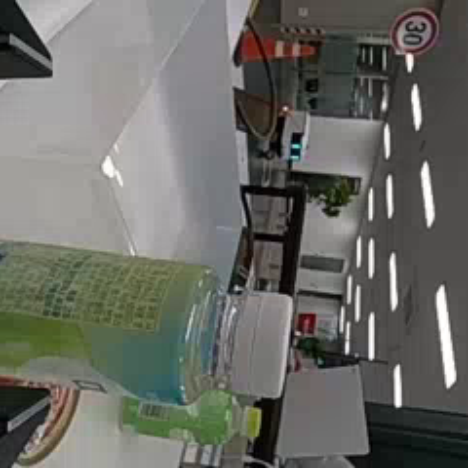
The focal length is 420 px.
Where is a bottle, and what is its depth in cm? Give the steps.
Location: (84, 318)
Edge pixels: (83, 389), (101, 252)
Size in the image = sqrt((101 - 83)^2 + (389 - 252)^2) = 138 px
Physical size ≈ 5.2 cm
Depth = focal length * physical size / size in the image = 420 * 5.2 / 138 = 15.8 cm
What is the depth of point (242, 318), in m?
0.157
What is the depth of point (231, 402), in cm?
46.1
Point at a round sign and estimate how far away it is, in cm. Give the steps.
Location: (414, 34)
Edge pixels: (390, 31), (437, 31)
Size in the image = 437 - 390 = 47 px
Physical size ≈ 45.2 cm
Depth = focal length * physical size / size in the image = 420 * 45.2 / 47 = 403.9 cm
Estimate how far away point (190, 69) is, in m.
0.422
